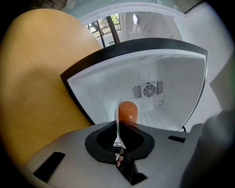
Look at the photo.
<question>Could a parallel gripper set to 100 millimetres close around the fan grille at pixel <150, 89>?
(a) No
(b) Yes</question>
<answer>(b) Yes</answer>
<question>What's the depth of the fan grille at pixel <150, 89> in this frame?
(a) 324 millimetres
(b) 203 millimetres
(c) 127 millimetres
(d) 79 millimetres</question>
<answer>(a) 324 millimetres</answer>
